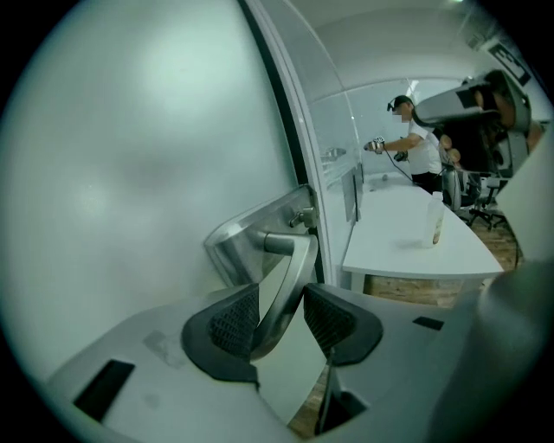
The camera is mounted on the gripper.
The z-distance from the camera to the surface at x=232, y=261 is 12cm.
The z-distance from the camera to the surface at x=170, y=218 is 8cm.
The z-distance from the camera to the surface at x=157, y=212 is 8cm.
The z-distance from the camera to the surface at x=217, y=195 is 12cm.
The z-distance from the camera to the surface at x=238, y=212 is 14cm.
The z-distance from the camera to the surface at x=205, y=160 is 10cm.
